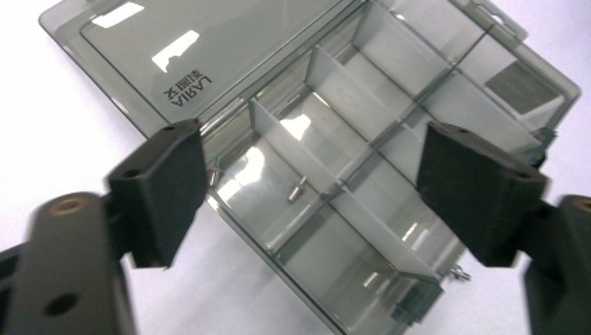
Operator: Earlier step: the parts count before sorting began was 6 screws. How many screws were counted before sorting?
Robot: 6 screws were counted before sorting began.
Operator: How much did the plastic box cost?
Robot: The photo doesn't show what the box cost, so I can't tell.
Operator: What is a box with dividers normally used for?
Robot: Sorting and storing small items
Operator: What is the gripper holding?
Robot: Nothing; its jaws are open
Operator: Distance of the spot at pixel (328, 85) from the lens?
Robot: 18.7 centimetres.
